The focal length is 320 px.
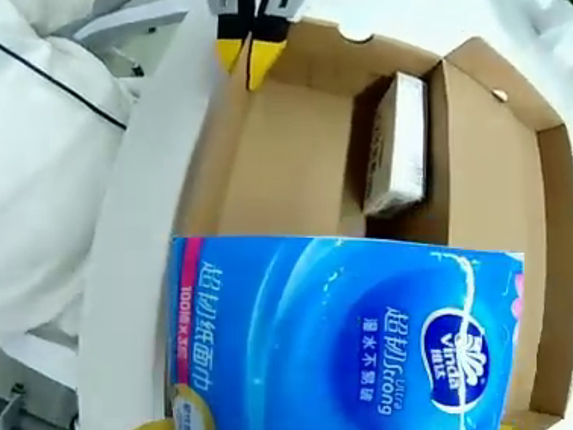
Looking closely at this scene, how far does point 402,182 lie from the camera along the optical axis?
0.214m

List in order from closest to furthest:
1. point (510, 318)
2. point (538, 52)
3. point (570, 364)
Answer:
point (510, 318) < point (570, 364) < point (538, 52)

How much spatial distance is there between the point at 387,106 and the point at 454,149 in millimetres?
83

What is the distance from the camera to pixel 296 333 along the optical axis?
6.4 centimetres

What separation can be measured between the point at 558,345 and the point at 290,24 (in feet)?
1.135

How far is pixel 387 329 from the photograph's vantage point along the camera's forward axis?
0.201 feet

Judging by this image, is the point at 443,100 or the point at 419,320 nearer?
the point at 419,320

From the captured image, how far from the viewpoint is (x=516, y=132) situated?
9.71 inches

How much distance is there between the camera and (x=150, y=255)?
0.818ft

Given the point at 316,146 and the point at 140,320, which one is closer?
the point at 140,320

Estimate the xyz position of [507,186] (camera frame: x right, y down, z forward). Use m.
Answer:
(0.179, -0.032, 0.219)

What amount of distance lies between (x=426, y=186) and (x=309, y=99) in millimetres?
147

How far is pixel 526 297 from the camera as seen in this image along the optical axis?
0.677 feet

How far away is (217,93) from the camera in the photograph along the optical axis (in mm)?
300

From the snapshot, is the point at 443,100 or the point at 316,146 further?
the point at 316,146

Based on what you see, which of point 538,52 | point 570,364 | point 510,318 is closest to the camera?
point 510,318

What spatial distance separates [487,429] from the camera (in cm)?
5.0

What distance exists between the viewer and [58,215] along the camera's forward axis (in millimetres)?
255

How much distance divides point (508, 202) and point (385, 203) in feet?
0.345

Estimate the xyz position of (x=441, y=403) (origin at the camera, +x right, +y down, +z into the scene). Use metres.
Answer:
(0.033, 0.039, 0.053)

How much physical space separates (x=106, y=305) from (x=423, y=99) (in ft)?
1.032

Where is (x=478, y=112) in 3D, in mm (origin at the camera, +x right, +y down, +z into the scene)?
(155, -94, 225)

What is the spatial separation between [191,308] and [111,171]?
249mm
